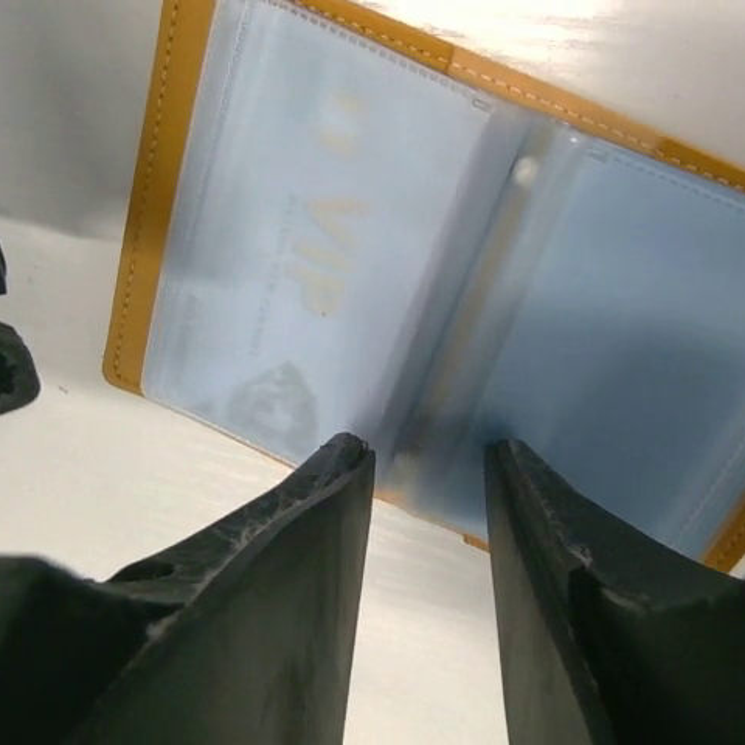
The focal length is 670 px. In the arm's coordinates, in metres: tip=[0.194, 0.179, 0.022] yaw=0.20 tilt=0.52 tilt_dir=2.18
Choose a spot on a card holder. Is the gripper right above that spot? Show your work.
Card holder: pixel (441, 264)
Where the gripper would land: (435, 434)
Offset right in the image ≈ 0.000 m
Offset up in the image ≈ 0.040 m
Image right, in the arm's axes = (cos(yaw), sin(yaw)) = (cos(0.20), sin(0.20)) = (0.980, 0.199)
Image up, in the arm's axes = (-sin(yaw), cos(yaw)) = (-0.199, 0.980)
Move = offset right × image right + offset up × image up = 0.000 × (0.980, 0.199) + 0.040 × (-0.199, 0.980) = (-0.008, 0.039) m
New position = tip + move = (0.194, 0.179) + (-0.008, 0.039) = (0.186, 0.218) m
Distance to move = √((-0.008)² + 0.039²) = 0.040 m
Lined up (within 0.02 m)? 0.040 ≥ 0.02, so no
